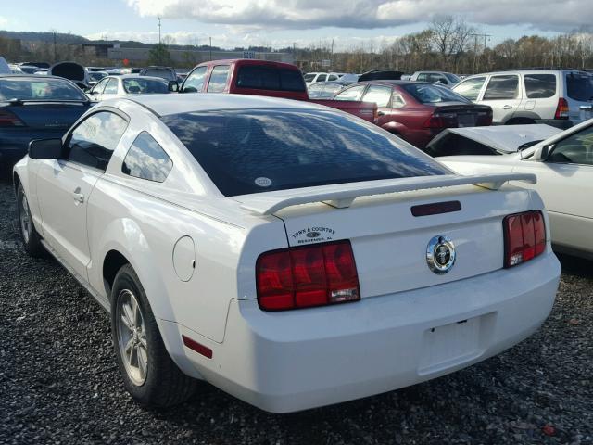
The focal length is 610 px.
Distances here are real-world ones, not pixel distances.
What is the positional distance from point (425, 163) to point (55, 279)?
3101mm

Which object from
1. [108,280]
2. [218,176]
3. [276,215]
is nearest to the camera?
[276,215]

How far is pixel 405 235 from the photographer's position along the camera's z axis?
2.47 metres

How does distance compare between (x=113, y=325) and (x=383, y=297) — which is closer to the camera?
(x=383, y=297)

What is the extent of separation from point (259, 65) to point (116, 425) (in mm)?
8878

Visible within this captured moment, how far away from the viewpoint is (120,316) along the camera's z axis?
3.17 m

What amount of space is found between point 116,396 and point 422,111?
8.28 m

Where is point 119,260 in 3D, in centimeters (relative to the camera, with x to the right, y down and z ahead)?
(-94, 20, 325)

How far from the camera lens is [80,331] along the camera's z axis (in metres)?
3.92

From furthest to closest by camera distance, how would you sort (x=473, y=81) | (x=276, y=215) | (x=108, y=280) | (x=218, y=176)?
(x=473, y=81)
(x=108, y=280)
(x=218, y=176)
(x=276, y=215)

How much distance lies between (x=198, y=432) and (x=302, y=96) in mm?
9130

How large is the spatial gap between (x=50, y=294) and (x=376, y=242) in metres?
3.05

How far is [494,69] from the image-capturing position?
49.2 metres

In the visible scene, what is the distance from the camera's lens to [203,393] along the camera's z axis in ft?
10.3

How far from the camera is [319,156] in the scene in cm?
318

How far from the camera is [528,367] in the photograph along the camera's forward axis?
11.3 ft

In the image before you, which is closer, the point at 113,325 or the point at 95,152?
the point at 113,325

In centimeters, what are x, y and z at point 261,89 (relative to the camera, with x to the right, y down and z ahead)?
(-62, -236, 1088)

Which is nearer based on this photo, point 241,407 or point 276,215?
point 276,215

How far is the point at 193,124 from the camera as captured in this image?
325 cm

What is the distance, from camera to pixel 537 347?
3715mm

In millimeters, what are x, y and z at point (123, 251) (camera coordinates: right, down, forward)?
(-840, 142, 2982)

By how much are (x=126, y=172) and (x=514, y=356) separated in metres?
2.45
